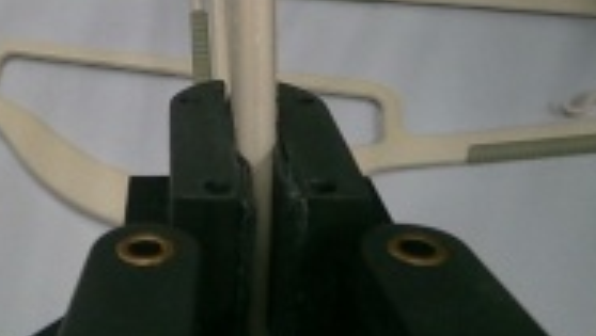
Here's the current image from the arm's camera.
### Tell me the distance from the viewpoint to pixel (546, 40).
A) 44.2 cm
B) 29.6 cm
B) 29.6 cm

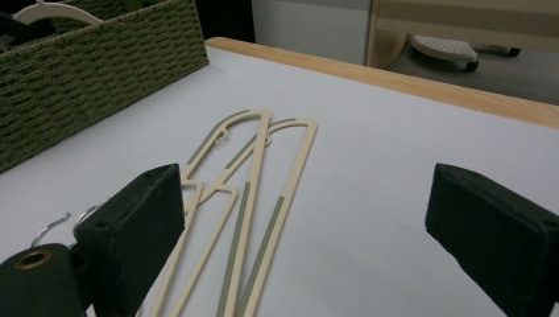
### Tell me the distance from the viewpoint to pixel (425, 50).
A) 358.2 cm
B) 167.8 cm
B) 167.8 cm

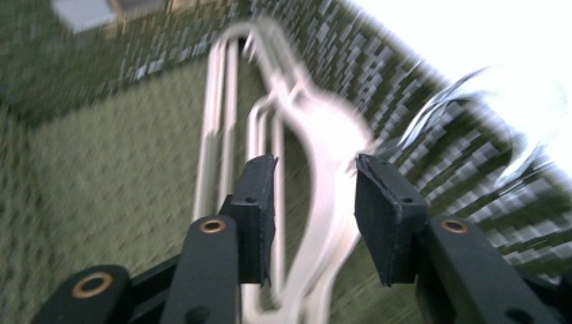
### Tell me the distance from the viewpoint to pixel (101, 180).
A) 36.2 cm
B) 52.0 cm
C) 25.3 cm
C) 25.3 cm

